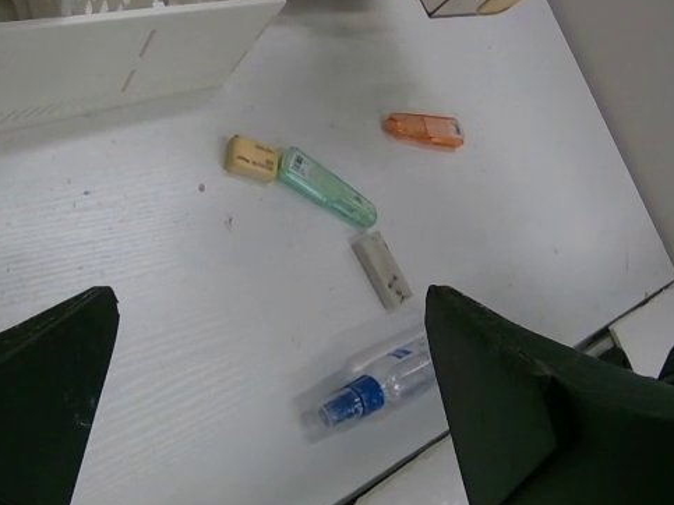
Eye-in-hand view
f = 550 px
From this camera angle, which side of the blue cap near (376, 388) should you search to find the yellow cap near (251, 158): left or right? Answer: left
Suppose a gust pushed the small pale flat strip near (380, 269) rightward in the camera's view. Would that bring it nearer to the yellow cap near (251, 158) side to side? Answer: no
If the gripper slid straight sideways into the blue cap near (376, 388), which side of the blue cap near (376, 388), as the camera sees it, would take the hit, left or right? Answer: left
